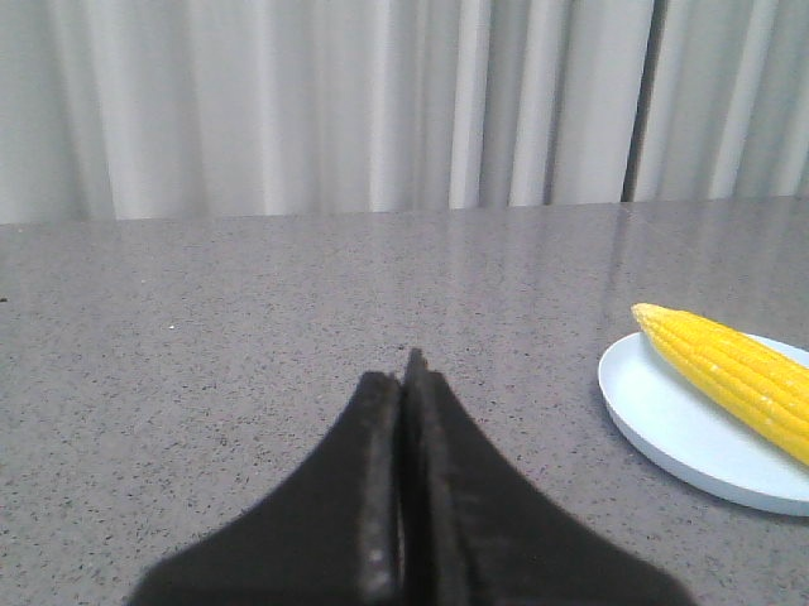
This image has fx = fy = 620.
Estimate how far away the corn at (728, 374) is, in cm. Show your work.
Physical size ≈ 4.9 cm
Opposite edges: (712, 398), (754, 340)
Size in the image = sqrt((754 - 712)^2 + (398 - 340)^2) = 72 px
Distance from the camera = focal length * physical size / size in the image = 620 * 4.9 / 72 = 42.2 cm
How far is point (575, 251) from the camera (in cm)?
68.1
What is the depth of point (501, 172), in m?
0.824
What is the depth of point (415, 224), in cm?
75.8
